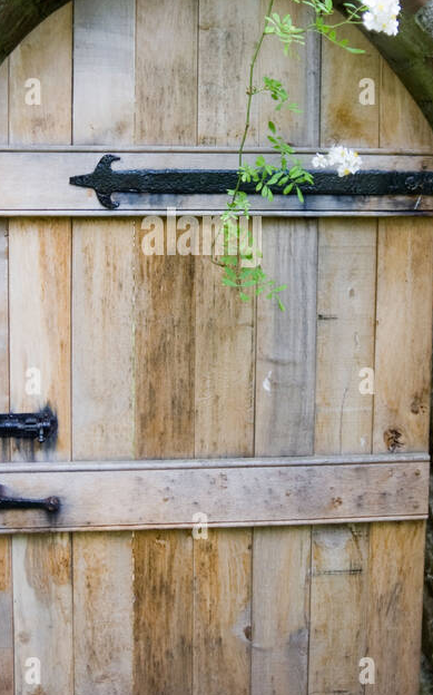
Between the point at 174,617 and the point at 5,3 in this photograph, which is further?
the point at 174,617

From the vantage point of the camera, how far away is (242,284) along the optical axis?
7.21 feet

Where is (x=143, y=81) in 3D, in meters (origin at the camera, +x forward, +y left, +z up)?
(2.14, 0.18, 0.64)

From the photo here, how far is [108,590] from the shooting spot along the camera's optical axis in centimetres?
233

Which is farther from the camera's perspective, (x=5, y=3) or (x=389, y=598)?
(x=389, y=598)

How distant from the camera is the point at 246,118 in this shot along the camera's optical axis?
6.84 ft

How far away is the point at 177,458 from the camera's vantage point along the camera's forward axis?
7.53 ft

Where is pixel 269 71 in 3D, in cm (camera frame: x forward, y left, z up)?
(216, -13, 67)

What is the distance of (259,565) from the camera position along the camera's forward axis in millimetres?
2366

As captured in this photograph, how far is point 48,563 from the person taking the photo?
7.54 feet

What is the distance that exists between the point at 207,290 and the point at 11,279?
48 cm

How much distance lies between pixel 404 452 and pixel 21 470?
3.21 feet

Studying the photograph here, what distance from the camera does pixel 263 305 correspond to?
7.40 feet

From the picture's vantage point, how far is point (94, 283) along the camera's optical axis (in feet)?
7.18

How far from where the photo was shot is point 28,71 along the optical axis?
6.88 ft

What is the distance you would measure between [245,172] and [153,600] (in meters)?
1.11

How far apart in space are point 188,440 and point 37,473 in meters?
0.38

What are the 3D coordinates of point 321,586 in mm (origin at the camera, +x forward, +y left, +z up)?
(2398, -271, -617)

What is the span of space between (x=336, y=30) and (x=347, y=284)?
623 mm

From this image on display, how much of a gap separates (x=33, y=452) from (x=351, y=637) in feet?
3.17
